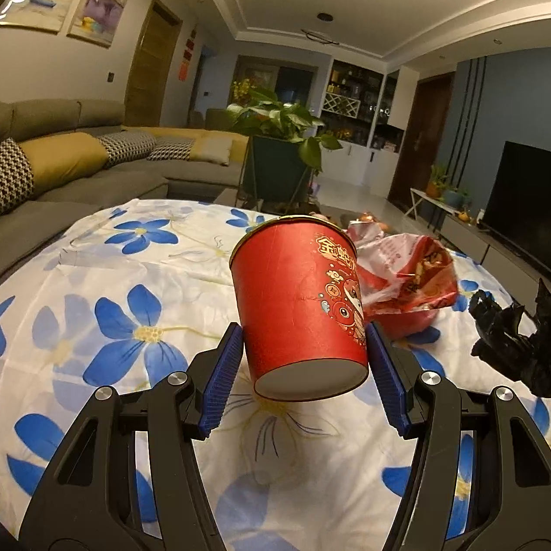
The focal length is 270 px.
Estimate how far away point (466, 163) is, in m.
2.494
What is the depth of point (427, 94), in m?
3.310
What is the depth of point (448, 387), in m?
0.065
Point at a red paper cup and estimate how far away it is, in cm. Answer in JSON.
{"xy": [299, 303], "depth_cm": 10.3}
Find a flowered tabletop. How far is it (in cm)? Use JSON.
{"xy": [90, 334], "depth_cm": 14.4}
